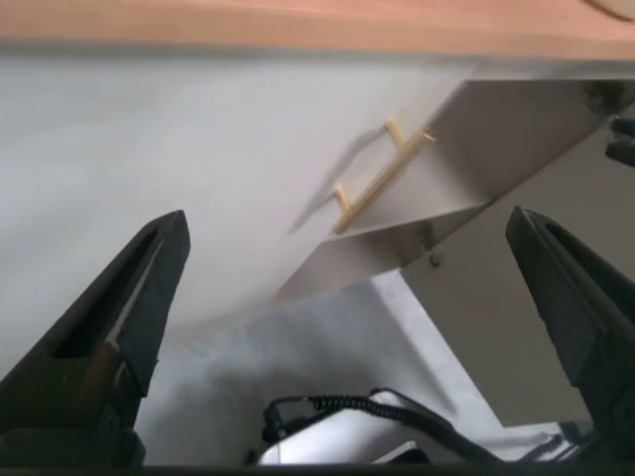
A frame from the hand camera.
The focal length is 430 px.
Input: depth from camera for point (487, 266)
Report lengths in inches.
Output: 30.9 inches
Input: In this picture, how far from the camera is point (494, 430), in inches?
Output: 40.9 inches
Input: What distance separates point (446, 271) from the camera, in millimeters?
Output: 875 millimeters
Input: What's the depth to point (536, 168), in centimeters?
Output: 67.3 centimeters
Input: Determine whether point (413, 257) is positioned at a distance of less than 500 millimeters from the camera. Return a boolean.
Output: False
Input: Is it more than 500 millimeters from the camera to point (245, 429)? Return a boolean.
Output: True
